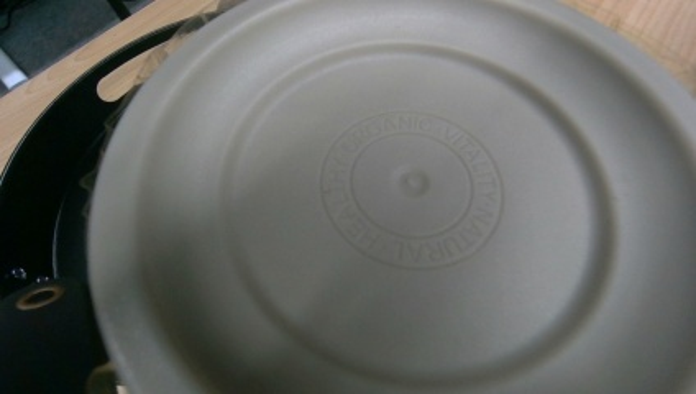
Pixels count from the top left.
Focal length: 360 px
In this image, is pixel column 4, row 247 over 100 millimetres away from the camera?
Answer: yes
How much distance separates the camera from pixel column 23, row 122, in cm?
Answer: about 28.5 centimetres
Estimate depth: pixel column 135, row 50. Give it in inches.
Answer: about 10.2 inches
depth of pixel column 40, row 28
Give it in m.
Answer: about 1.486 metres
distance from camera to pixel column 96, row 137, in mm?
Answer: about 259 millimetres
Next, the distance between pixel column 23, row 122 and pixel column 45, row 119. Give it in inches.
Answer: about 3.5 inches
